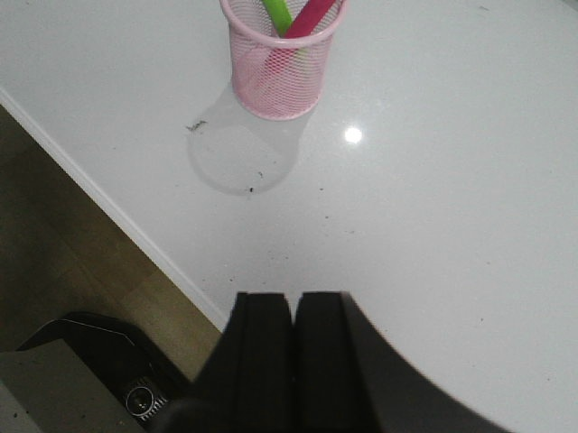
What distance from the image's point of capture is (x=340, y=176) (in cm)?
36.8

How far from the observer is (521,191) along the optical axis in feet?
1.226

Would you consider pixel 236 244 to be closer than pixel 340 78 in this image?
Yes

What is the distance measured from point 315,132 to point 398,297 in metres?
0.152

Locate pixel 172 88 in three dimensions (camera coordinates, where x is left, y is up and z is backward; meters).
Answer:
(0.099, 0.102, -0.388)

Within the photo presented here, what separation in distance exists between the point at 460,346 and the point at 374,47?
0.272m

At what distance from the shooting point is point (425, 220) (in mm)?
359

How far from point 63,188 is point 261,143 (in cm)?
98.8

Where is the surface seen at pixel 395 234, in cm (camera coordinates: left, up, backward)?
(-8.6, -2.3, -35.3)

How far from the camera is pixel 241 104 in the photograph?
0.387m

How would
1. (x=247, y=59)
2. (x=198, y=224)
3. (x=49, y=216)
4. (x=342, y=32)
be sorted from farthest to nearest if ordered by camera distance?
(x=49, y=216) > (x=342, y=32) > (x=198, y=224) > (x=247, y=59)

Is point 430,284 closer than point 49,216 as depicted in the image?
Yes

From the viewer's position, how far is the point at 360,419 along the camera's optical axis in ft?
0.249

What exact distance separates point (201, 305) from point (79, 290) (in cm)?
89.7

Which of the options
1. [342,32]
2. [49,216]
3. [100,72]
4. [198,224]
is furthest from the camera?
[49,216]

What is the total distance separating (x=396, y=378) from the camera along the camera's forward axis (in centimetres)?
8.0

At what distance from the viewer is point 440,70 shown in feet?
1.359

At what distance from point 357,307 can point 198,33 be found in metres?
0.368

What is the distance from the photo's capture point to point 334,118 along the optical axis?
388mm

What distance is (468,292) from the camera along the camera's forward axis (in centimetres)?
33.9

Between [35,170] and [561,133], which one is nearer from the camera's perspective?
[561,133]

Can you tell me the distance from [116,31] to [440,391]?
421 millimetres

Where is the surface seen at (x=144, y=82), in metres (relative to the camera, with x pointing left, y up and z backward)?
(0.123, 0.107, -0.389)
